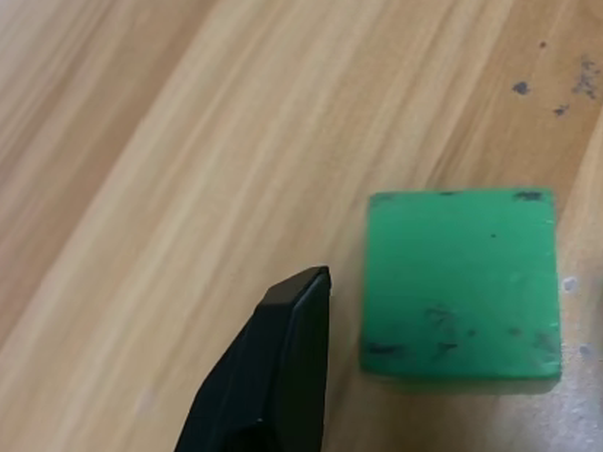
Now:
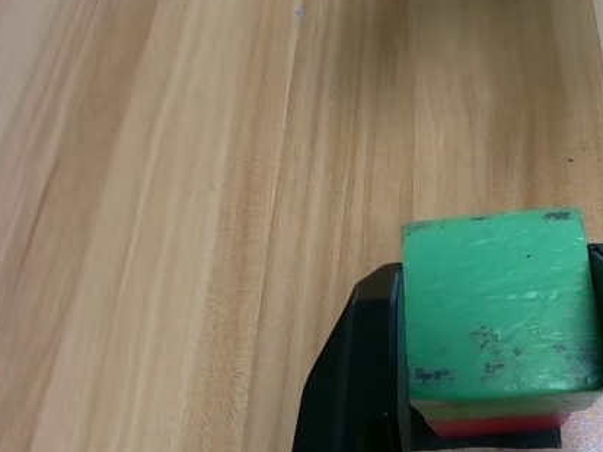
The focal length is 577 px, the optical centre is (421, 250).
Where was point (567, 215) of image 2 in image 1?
moved
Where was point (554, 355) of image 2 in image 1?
moved
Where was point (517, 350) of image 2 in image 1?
moved
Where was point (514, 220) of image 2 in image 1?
moved
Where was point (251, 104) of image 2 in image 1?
out of view
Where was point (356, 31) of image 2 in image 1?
out of view
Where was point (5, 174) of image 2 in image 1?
out of view
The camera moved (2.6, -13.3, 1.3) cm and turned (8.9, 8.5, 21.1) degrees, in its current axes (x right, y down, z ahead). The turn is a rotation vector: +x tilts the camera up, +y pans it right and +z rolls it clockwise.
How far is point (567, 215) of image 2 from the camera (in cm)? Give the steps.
Match in image 1: it moved, so can't triangulate
Depth ≈ 13.0 cm
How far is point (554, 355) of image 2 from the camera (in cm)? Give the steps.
Match in image 1: it moved, so can't triangulate
Depth ≈ 11.8 cm
